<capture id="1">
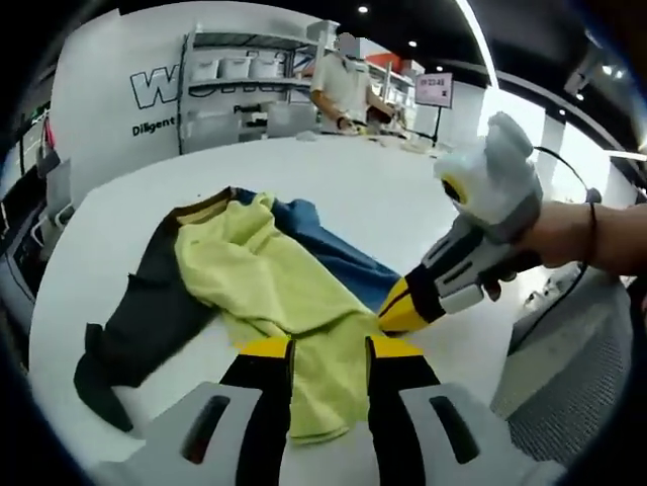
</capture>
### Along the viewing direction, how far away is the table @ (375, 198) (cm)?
46.1 cm.

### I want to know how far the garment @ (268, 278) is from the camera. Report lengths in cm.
20.9 cm.

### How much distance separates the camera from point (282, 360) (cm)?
8.0 cm.

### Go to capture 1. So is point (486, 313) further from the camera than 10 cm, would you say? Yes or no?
Yes.

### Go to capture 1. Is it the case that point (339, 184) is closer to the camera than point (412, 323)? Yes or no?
No.

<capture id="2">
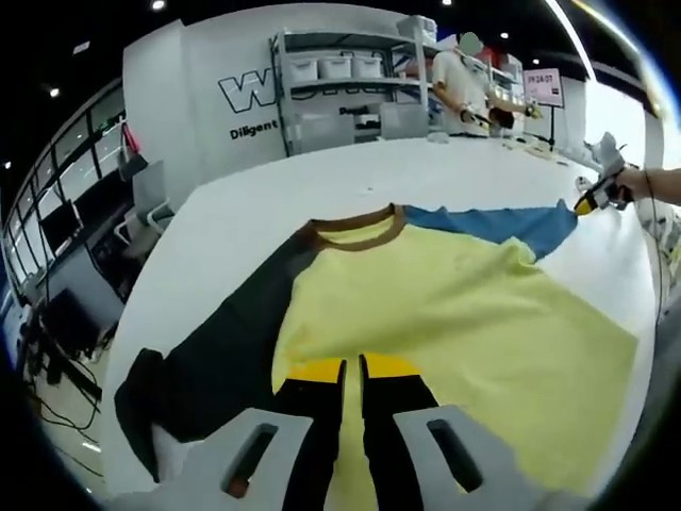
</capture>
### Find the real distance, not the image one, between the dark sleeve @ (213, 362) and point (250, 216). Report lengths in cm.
30.5 cm.

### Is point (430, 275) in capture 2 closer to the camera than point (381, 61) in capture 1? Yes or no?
Yes.

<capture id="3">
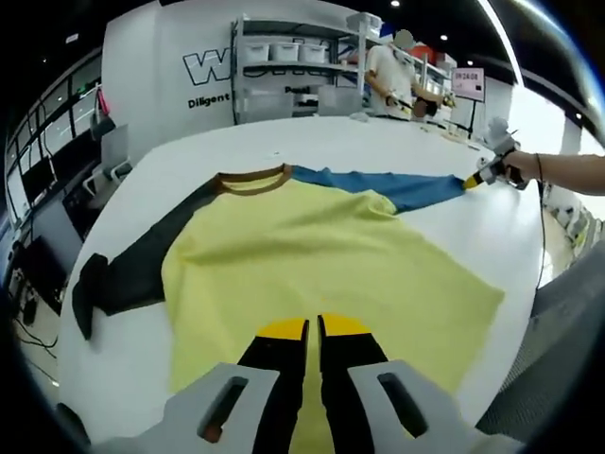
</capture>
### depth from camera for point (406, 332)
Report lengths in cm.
13.8 cm.

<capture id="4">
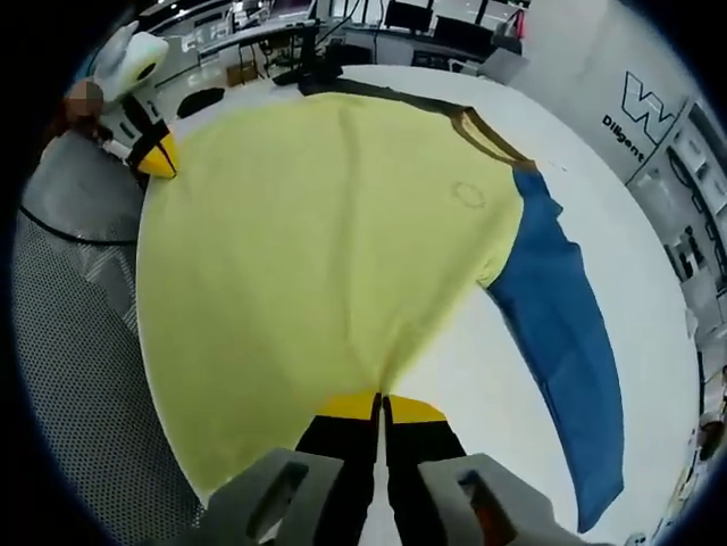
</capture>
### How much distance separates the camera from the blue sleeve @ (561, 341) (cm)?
14.5 cm.

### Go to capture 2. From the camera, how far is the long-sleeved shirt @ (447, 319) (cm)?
16.9 cm.

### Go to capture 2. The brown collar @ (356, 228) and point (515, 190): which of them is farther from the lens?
Point (515, 190).

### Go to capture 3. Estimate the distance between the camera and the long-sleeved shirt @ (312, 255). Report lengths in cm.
20.7 cm.

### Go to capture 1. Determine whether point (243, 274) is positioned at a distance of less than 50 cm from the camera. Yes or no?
Yes.

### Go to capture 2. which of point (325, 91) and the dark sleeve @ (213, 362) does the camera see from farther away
Point (325, 91).

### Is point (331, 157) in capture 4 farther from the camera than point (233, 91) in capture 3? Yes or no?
No.

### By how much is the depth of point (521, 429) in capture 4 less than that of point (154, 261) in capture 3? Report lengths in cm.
7.2 cm.

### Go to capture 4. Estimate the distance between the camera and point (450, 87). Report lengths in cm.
38.2 cm.

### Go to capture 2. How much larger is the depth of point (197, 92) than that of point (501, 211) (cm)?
117.8 cm.

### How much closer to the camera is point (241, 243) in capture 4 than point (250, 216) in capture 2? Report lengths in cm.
25.6 cm.

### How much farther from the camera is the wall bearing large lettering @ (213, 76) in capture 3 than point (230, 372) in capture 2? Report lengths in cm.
158.7 cm.

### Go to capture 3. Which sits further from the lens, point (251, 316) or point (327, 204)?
Point (327, 204).

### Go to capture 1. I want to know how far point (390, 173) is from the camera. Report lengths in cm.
65.2 cm.

